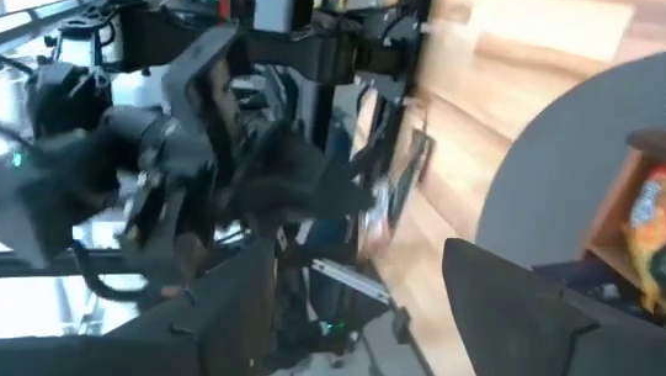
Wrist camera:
Of pixel (523, 35) and pixel (240, 53), which is a longer way from the camera?
pixel (523, 35)
What's the distance to pixel (491, 356) from the camera position?
about 8 centimetres
Does the gap between the lens and pixel (575, 47) exceed 16 centimetres? Answer yes or no.
yes
How far away from the viewer does pixel (484, 371) sit?
about 9 centimetres
